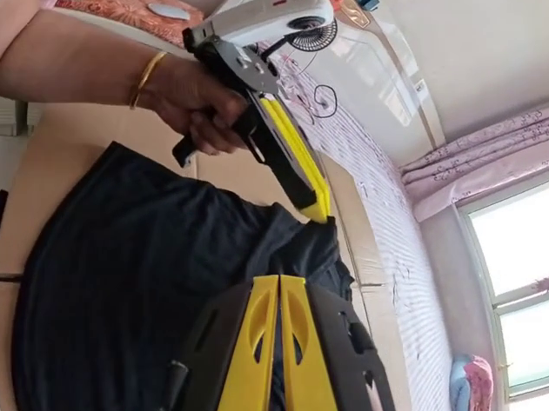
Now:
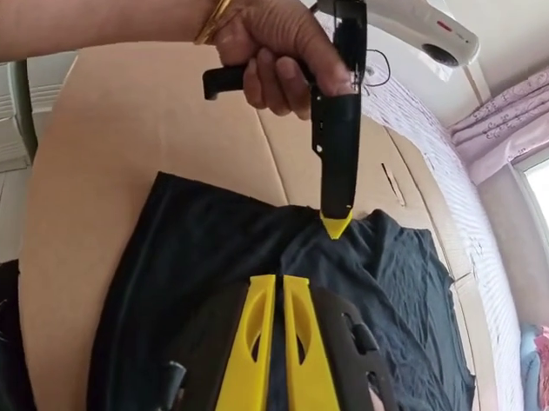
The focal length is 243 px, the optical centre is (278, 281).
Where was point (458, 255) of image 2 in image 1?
[372, 267]
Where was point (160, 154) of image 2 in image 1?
[118, 130]
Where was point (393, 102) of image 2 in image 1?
[342, 135]
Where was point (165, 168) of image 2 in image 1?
[118, 139]
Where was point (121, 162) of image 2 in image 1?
[90, 133]
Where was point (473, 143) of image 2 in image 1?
[421, 184]
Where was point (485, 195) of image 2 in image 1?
[427, 232]
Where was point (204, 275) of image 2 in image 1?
[120, 205]
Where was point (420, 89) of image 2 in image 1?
[375, 128]
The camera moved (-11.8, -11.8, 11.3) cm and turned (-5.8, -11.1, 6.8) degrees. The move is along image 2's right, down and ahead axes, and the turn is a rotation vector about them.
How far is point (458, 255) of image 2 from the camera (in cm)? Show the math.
In image 1: (372, 267)
Lens distortion: too large to triangulate
Depth by eye ≈ 78.1 cm
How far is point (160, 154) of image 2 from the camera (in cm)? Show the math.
In image 1: (118, 130)
Lens distortion: too large to triangulate
Depth by eye ≈ 25.3 cm
